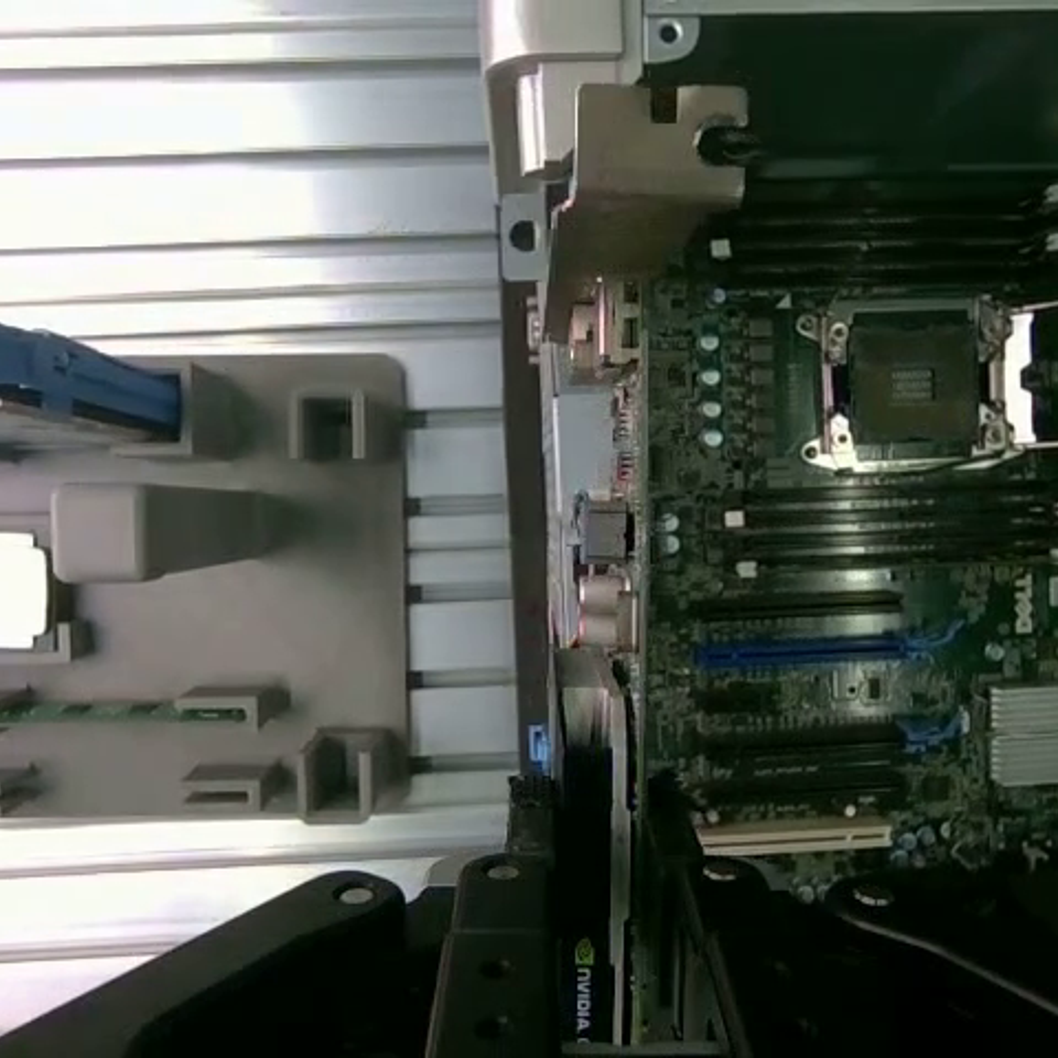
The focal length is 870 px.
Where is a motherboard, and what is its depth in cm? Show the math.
Location: (915, 419)
Edges: (910, 190), (922, 864)
Size in the image = √((922 − 910)² + (864 − 190)²) = 674 px
Physical size ≈ 30.1 cm
Depth = focal length × physical size ÷ size in the image = 870 × 30.1 ÷ 674 = 38.9 cm
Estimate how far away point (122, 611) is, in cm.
39.2
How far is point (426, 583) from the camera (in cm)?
40.2
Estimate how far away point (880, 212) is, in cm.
37.9
